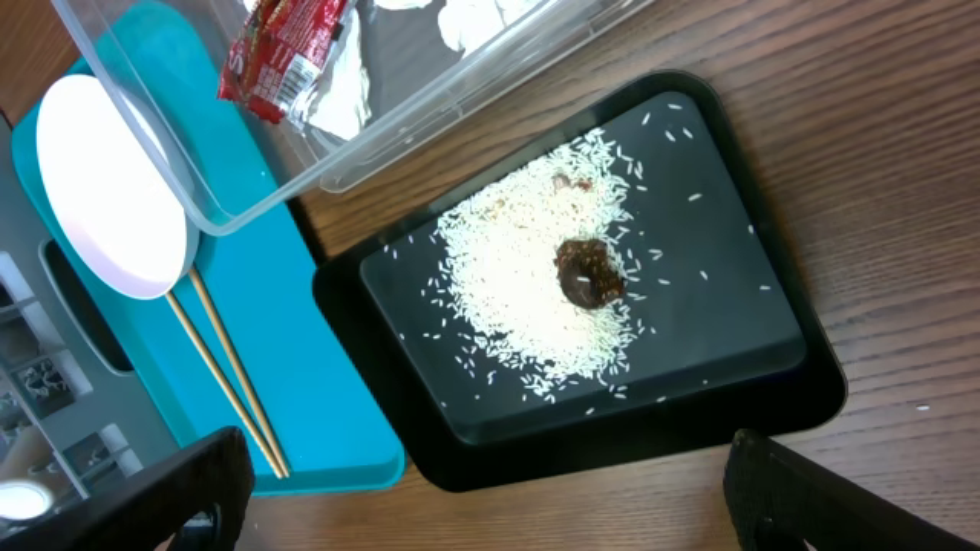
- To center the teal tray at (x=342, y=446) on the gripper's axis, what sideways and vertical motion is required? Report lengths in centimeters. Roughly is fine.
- The in-plane displacement from the gripper axis to the teal tray at (x=342, y=446) amounts to 13 centimeters left and 26 centimeters down.
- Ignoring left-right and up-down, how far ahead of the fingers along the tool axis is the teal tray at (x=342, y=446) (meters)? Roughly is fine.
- Around 0.27 meters forward.
